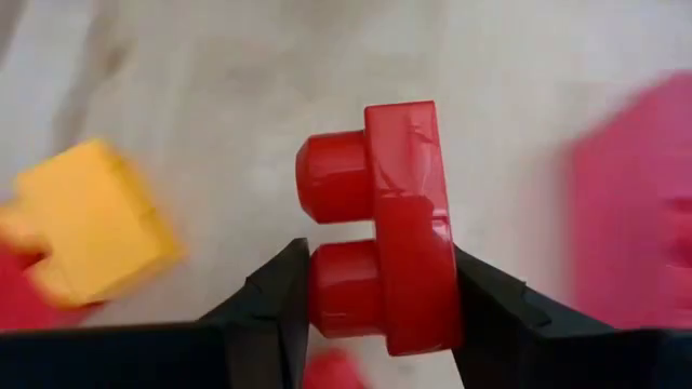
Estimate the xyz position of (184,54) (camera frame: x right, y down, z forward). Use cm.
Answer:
(-9.2, -8.1, 19.9)

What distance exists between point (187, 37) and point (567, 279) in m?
0.261

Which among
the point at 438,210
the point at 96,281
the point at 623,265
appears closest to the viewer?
the point at 438,210

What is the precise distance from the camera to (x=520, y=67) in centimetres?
23.1

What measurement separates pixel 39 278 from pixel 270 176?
0.107 metres

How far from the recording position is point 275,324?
63 millimetres

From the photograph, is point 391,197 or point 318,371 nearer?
point 391,197

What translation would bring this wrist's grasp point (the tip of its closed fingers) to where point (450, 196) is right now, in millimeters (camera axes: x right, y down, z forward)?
(50, -19, 95)

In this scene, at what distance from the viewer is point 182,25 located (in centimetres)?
20.3

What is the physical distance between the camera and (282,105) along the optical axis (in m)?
0.201

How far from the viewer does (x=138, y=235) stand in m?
0.147

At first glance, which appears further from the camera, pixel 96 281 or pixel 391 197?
pixel 96 281

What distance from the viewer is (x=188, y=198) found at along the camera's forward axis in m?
0.183

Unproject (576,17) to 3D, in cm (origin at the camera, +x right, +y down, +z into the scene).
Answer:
(16.6, -12.8, 24.9)

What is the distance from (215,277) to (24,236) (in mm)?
78

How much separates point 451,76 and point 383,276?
177 millimetres

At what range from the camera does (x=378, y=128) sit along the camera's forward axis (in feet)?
0.292

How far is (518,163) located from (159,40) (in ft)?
0.737

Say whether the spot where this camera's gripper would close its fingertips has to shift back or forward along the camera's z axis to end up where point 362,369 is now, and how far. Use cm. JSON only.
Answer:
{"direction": "forward", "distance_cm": 6.9}

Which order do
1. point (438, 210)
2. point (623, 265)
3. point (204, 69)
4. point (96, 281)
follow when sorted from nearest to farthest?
point (438, 210) → point (96, 281) → point (623, 265) → point (204, 69)

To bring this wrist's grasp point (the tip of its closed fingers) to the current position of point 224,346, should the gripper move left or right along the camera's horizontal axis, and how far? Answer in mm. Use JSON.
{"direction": "left", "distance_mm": 26}

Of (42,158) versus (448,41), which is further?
(448,41)

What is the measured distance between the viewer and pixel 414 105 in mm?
90

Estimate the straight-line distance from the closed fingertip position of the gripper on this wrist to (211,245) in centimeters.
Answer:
10.7

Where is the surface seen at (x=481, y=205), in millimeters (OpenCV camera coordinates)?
(80, 6, 206)

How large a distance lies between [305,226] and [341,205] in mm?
100

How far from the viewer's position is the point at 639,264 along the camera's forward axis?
15.9cm
